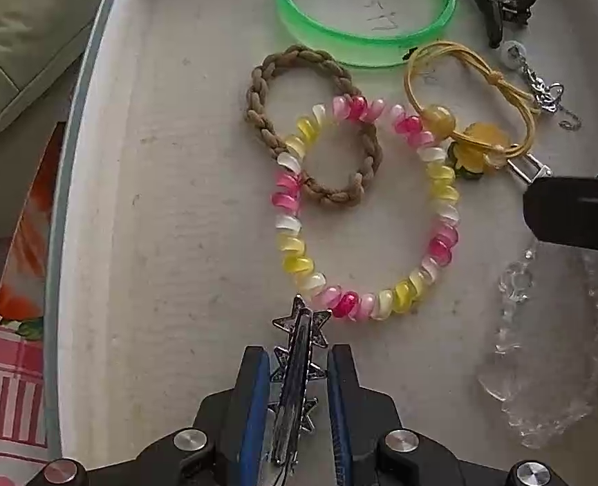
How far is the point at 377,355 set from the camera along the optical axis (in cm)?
13.6

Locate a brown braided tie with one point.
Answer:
[256, 103]

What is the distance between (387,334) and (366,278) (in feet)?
0.065

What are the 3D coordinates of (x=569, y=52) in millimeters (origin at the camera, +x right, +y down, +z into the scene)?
(126, -90, 157)

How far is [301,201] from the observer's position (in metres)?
0.144

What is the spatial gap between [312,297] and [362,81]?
0.272 ft

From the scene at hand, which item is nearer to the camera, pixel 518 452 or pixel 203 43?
pixel 518 452

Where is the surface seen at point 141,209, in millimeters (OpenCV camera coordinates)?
(-57, -12, 148)

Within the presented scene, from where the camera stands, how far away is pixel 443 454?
73 millimetres

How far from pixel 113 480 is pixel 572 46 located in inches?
9.24

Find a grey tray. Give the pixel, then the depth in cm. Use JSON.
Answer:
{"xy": [75, 163], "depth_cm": 12.5}

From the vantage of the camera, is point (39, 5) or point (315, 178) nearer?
point (315, 178)

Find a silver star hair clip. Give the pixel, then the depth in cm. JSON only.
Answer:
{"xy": [296, 357], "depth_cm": 13.0}

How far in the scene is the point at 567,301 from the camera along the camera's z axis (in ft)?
0.446

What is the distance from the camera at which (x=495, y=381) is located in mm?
132

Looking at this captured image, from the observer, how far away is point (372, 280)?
139 mm

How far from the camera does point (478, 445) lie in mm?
129

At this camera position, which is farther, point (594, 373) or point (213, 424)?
point (594, 373)

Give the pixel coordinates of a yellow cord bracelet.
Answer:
(475, 122)

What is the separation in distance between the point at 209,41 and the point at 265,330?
0.117 m

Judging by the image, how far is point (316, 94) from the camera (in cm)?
15.3
